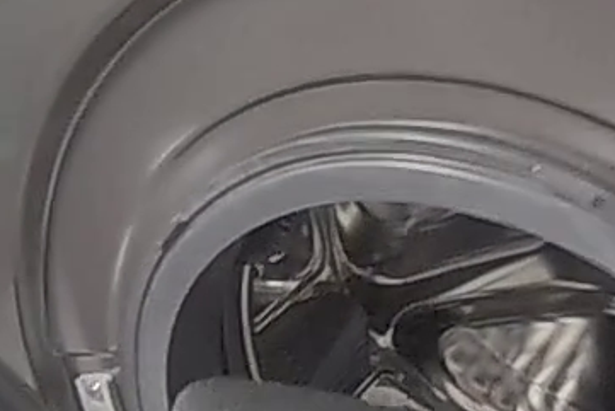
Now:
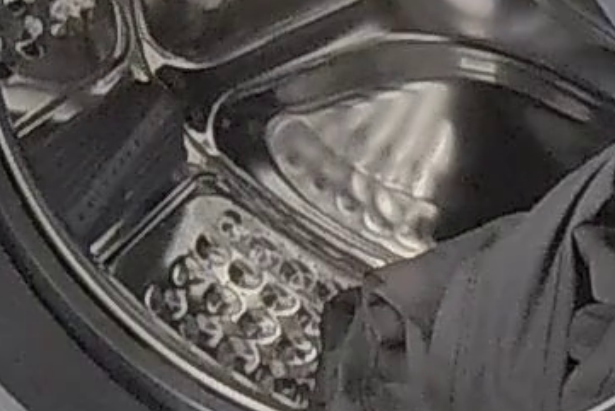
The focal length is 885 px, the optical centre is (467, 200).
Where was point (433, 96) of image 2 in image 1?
[582, 326]
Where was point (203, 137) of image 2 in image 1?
[384, 339]
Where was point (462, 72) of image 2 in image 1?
[611, 312]
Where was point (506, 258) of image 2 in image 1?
out of view
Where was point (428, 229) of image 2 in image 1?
out of view
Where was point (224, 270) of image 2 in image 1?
out of view
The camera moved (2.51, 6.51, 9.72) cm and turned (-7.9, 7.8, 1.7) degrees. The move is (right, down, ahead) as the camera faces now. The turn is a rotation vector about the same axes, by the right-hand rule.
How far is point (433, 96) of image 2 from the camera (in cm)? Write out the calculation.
In image 1: (582, 326)
Lens distortion: small
With the camera's turn undone = (582, 326) rotated by (7.9, -7.8, -1.7) degrees = (462, 201)
Shift in y = 201 - 96 = 105 px
Pixels from centre = 201 - 200 = 1 px
Depth = (focal length · move down - pixels from centre · move ahead) / shift = (885 · 6.51 - 1 · 9.72) / 105 = (5761.35 - 9.72) / 105 = 5751.63 / 105 = 54.8 cm
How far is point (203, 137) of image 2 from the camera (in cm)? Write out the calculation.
In image 1: (384, 339)
Lens distortion: too large to triangulate
Depth ≈ 62.0 cm
